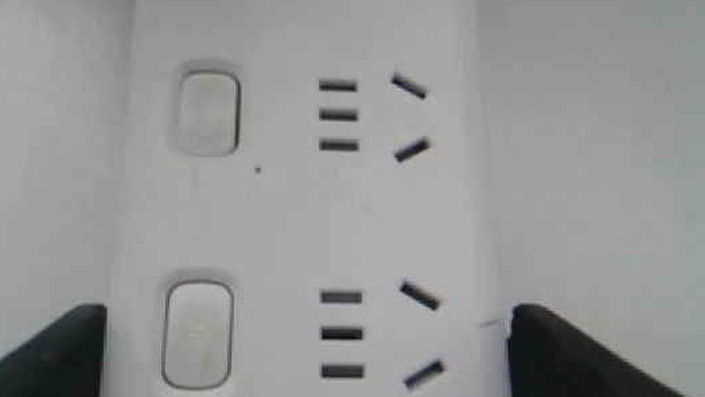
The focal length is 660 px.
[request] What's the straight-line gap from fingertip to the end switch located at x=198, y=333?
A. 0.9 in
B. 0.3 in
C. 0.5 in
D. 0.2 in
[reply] A.
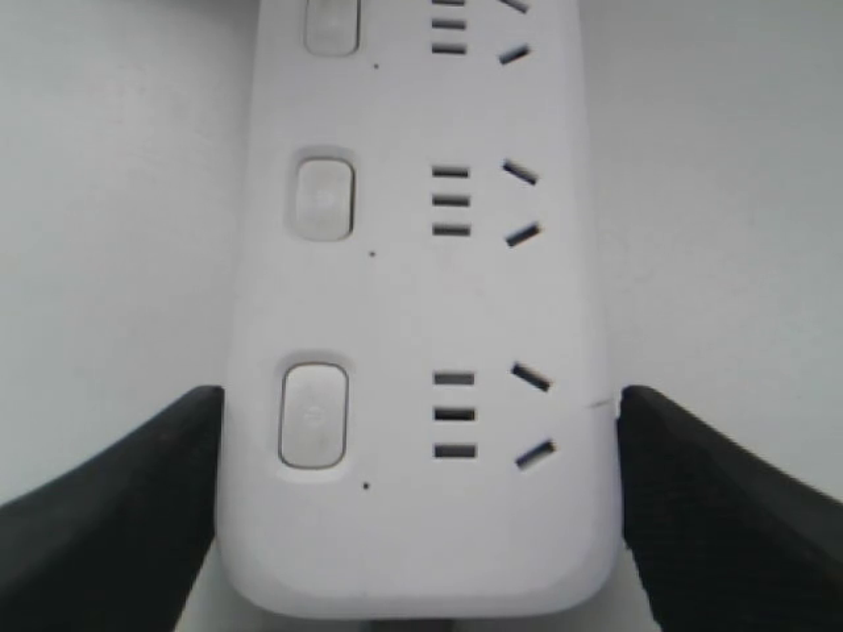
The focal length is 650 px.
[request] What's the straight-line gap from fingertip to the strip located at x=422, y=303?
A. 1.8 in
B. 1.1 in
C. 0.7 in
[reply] B.
